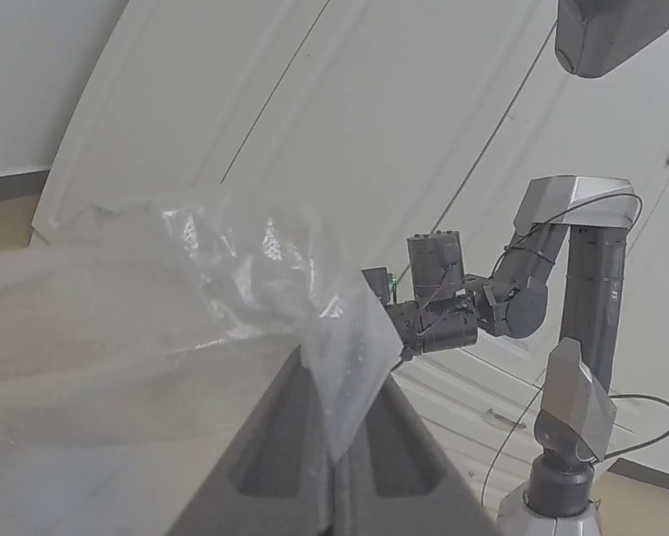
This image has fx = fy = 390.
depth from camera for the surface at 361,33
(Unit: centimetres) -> That's 61.5 centimetres.
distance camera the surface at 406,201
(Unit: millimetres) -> I'd estimate 714 millimetres.
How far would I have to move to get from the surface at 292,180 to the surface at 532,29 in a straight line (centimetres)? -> Approximately 54.5 centimetres.
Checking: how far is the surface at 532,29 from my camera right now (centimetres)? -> Estimated at 57.5 centimetres.
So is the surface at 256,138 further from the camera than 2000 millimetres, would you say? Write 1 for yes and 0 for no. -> 0
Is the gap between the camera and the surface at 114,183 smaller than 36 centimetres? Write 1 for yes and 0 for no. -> 0
